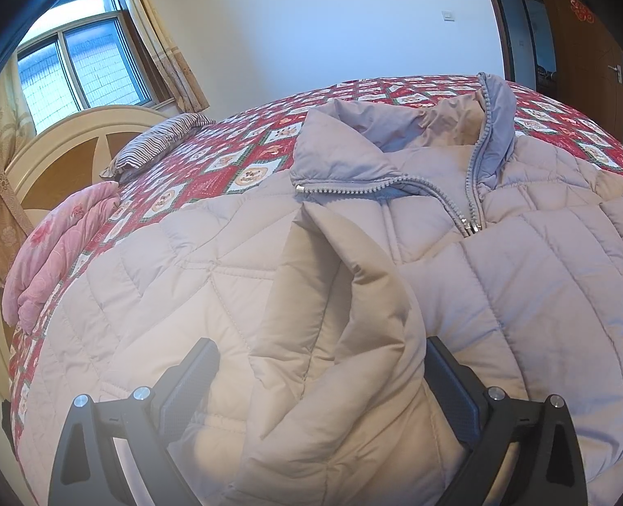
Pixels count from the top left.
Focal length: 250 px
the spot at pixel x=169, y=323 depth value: 12.0 centimeters
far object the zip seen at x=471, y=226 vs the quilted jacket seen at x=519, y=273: the zip
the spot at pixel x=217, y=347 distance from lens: 11.1 centimeters
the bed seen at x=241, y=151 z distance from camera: 44.8 centimeters
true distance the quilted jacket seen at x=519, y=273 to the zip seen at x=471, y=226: 5.0 centimeters
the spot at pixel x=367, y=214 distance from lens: 15.4 centimeters
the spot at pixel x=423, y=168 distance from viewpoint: 19.0 centimeters
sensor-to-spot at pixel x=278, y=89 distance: 170.9 centimeters
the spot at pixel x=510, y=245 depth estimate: 9.6 centimeters
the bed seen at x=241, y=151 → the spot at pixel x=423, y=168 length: 36.8 centimeters
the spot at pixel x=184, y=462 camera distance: 6.7 centimeters
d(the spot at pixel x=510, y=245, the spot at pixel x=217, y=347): 15.4 centimeters
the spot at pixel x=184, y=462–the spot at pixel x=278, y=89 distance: 217.4 centimeters
